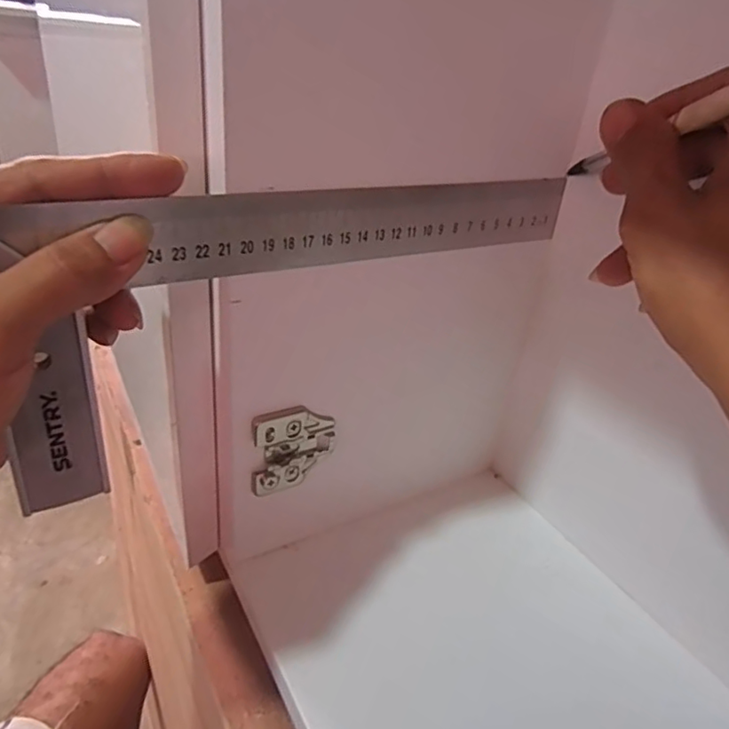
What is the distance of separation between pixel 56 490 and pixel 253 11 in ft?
0.701

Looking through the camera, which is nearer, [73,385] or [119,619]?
[73,385]

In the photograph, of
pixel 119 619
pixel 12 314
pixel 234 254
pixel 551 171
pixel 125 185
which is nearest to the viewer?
pixel 12 314

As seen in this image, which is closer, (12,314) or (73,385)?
(12,314)

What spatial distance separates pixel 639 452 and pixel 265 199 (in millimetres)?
252

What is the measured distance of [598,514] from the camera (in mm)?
361

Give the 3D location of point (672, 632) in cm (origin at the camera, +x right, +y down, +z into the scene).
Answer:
(17.1, 14.9, 32.4)

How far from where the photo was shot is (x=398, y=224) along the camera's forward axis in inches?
11.30

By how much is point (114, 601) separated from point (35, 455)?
0.997 meters

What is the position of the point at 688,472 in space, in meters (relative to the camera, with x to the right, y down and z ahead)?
(0.173, 0.057, 0.307)

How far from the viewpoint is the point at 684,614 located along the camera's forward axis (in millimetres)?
318

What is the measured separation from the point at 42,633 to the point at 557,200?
1.123 m

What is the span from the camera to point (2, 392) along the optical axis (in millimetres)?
189

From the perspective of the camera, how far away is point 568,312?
1.166ft

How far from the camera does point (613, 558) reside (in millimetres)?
356

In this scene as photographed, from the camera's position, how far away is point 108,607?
3.533 feet

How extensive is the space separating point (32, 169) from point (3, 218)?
0.020 meters

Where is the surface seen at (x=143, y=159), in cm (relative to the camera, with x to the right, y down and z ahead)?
(-8.3, -7.7, 21.1)

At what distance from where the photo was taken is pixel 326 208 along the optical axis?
0.261 m

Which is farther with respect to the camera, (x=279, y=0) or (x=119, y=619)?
(x=119, y=619)

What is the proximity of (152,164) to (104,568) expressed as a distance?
1.141 metres

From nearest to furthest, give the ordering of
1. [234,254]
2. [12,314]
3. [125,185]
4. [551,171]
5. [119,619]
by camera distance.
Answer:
[12,314]
[125,185]
[234,254]
[551,171]
[119,619]

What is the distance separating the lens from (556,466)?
15.08 inches
